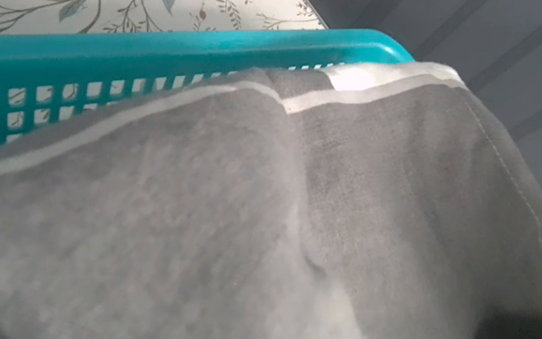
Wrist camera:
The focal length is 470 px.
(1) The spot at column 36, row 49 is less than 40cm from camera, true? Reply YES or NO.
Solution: YES
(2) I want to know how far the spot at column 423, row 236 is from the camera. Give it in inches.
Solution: 7.1
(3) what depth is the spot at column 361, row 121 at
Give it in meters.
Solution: 0.187
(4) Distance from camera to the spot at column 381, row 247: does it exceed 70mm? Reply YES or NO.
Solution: YES
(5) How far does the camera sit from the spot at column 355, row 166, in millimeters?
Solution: 174
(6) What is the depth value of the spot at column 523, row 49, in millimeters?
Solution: 403
